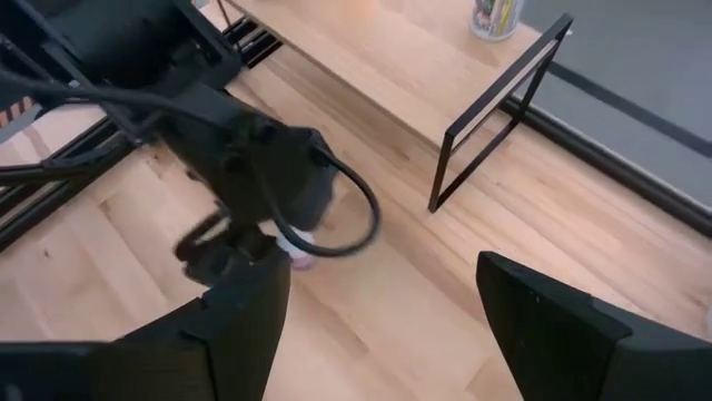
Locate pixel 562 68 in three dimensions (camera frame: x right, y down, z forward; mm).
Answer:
(931, -597, 1599)

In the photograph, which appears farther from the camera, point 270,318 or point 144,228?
point 144,228

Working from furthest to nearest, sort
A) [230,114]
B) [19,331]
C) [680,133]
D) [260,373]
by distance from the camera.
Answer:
[680,133] > [19,331] > [230,114] > [260,373]

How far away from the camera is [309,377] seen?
0.419 metres

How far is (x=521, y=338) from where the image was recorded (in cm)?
8.4

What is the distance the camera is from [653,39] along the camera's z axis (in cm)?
162.5

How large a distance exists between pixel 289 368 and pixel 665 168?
5.270ft

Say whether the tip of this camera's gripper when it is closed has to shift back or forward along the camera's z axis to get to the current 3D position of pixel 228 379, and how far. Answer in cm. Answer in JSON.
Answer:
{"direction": "back", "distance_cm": 4.3}

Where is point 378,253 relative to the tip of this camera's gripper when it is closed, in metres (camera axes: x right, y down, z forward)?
(0.022, 0.048, 0.365)

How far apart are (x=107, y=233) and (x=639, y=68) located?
2.019 metres

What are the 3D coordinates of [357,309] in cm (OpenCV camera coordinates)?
(0.5, 13.1, 44.7)

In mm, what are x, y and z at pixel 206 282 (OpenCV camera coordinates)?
(-116, 63, 285)

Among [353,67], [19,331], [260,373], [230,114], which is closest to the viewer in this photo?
[260,373]

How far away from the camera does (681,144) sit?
1.400 metres

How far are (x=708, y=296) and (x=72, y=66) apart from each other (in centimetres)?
64.2

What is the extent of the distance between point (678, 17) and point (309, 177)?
7.421ft

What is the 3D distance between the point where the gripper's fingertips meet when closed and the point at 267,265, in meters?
0.036

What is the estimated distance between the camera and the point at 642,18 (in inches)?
66.24

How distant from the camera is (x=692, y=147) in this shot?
54.83 inches

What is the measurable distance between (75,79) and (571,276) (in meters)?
0.516

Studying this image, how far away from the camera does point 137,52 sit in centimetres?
21.2

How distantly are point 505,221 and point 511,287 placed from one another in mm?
424

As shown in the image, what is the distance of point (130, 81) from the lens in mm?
218

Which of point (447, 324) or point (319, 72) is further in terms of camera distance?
point (319, 72)

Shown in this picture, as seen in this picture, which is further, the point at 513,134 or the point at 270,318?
the point at 513,134

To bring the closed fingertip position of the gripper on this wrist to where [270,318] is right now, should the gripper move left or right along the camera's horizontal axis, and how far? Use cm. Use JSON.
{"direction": "left", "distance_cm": 3.1}

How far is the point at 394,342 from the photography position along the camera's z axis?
42.8 centimetres
